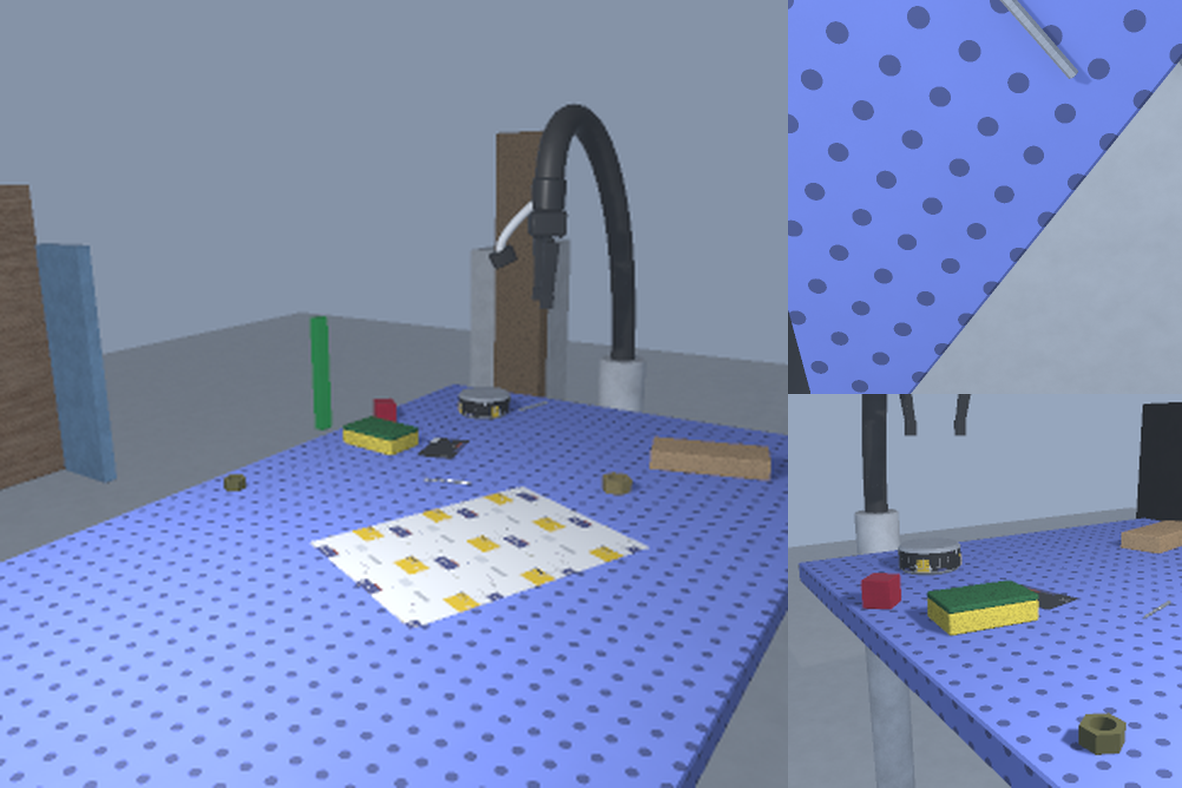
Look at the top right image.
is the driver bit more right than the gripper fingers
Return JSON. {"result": false}
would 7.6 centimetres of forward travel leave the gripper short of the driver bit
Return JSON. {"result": true}
